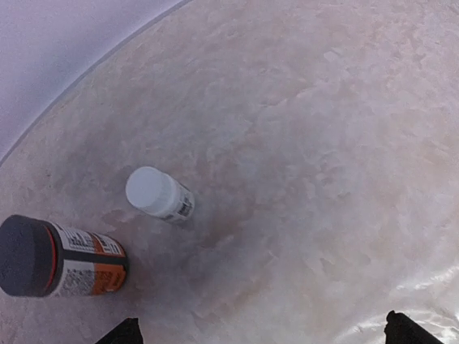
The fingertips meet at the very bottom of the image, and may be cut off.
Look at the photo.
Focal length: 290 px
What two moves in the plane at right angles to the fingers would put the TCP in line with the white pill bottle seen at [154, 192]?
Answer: left by 0.070 metres, up by 0.009 metres
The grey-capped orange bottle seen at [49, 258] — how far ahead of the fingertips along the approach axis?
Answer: 0.044 metres
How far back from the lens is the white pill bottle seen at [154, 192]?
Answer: 0.180 metres
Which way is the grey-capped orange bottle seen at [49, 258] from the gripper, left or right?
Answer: left
